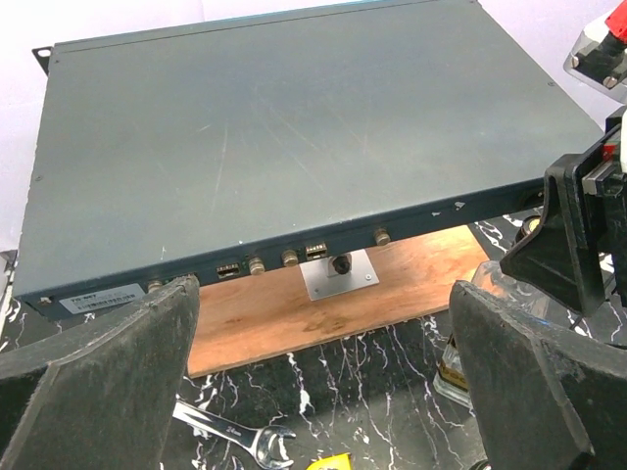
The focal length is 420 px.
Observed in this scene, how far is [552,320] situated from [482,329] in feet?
1.70

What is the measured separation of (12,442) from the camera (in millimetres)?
63

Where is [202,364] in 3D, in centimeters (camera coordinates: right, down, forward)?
(-13.8, 16.2, 53.1)

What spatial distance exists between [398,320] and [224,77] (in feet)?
1.20

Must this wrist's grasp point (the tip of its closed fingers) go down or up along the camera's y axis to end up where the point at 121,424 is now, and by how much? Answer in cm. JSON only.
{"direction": "down", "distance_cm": 2.4}

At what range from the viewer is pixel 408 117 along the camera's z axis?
0.34 meters

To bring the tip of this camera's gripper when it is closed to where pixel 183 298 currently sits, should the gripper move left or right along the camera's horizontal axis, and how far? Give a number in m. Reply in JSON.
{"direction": "left", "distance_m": 0.044}

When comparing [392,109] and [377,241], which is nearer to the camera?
[377,241]

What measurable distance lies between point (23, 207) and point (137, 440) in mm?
682

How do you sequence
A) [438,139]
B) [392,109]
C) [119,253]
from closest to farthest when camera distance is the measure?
[119,253] → [438,139] → [392,109]

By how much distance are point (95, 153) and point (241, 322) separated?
30.5 centimetres

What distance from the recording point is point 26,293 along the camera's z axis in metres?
0.26

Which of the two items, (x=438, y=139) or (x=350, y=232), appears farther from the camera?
(x=438, y=139)

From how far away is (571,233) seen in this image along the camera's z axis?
9.22 inches

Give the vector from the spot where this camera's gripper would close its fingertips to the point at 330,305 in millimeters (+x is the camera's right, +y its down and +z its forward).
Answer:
(20, 76, 426)

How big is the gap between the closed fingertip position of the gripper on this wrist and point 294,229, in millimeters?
135

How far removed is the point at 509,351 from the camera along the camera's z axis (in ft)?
0.33

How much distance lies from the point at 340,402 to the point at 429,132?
1.088 ft

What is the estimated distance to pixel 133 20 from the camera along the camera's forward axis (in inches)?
19.95

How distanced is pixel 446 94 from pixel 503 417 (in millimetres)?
314

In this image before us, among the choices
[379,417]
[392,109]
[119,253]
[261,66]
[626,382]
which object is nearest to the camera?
[626,382]

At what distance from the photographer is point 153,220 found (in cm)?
28.9

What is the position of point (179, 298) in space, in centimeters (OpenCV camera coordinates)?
(-4.1, 2.0, 13.3)

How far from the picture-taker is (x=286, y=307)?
0.58m

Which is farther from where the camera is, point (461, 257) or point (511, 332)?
point (461, 257)

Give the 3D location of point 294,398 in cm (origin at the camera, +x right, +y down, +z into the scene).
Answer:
(-2.3, 19.6, 50.6)

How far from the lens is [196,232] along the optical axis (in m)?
0.28
